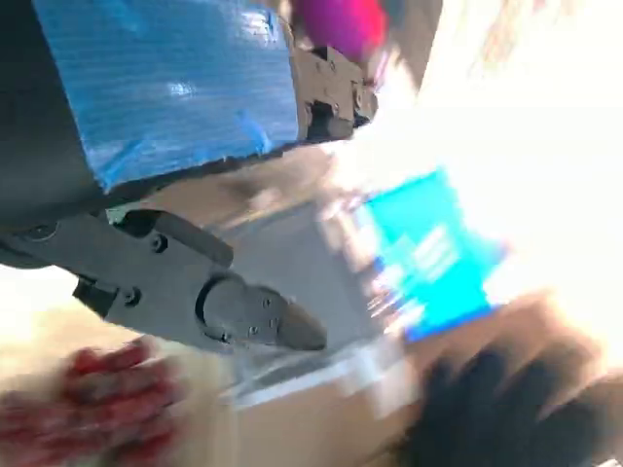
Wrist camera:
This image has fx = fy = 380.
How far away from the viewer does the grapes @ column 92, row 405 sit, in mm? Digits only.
212
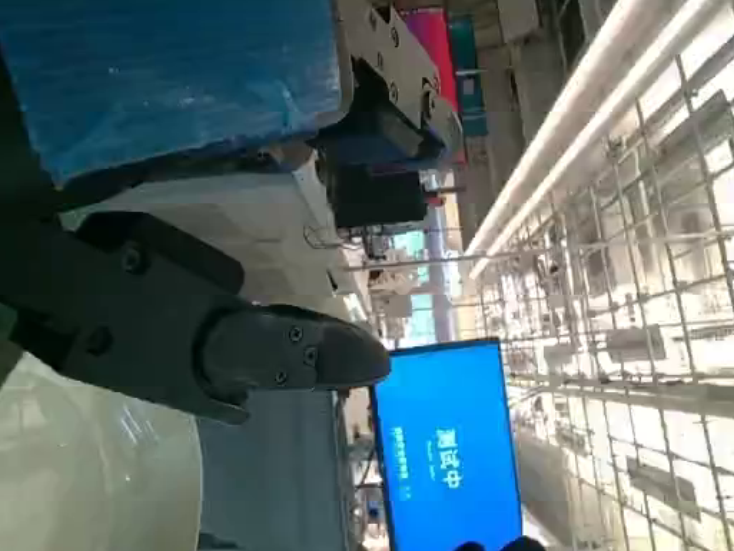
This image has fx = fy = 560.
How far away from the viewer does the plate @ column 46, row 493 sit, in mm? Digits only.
315
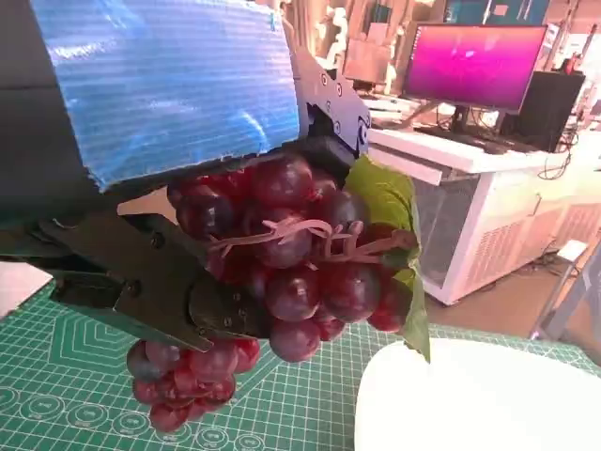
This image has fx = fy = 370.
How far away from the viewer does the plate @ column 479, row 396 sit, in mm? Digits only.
302
